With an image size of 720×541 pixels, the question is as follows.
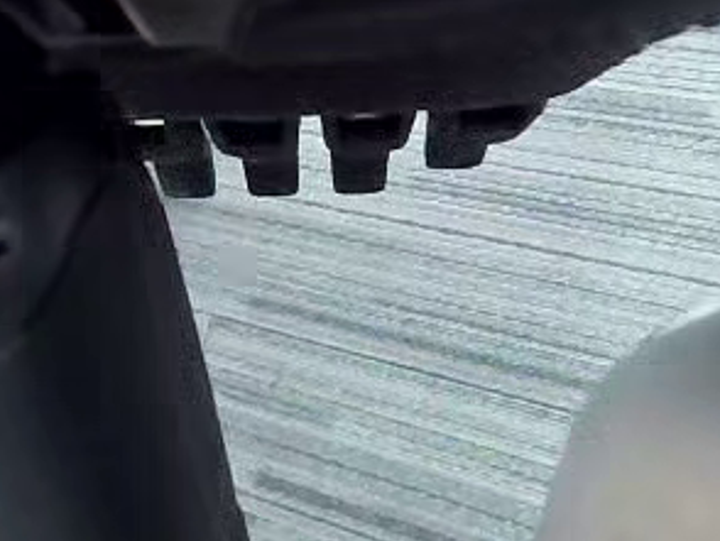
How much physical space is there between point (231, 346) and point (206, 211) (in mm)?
127

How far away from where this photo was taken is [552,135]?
62.0 centimetres

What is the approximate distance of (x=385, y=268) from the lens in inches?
24.40

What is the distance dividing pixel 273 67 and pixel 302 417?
55.6 centimetres

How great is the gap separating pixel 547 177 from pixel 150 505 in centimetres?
58.3

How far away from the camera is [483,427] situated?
57.8 cm

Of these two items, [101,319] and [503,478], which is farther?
[503,478]

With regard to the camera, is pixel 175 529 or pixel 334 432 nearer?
pixel 175 529

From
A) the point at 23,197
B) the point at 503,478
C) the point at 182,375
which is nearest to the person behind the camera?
the point at 23,197

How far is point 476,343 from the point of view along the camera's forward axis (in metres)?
0.59

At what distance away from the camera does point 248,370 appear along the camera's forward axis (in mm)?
622

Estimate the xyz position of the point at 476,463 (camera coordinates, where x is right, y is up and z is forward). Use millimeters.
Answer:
(88, -148, 573)

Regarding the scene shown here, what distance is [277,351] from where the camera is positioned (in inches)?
24.42

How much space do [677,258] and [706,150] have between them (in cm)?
8.6

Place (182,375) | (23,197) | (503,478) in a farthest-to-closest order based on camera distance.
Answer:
1. (503,478)
2. (182,375)
3. (23,197)

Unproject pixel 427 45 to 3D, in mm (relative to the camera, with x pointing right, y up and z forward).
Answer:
(6, 19, 65)

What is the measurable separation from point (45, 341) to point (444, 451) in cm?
55.3

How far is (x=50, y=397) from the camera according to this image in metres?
0.05

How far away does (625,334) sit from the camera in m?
0.57

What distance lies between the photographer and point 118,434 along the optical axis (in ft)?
0.19

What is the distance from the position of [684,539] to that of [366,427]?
493 millimetres

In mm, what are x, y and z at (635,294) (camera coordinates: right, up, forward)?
(205, -19, 580)

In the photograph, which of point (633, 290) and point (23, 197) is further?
point (633, 290)
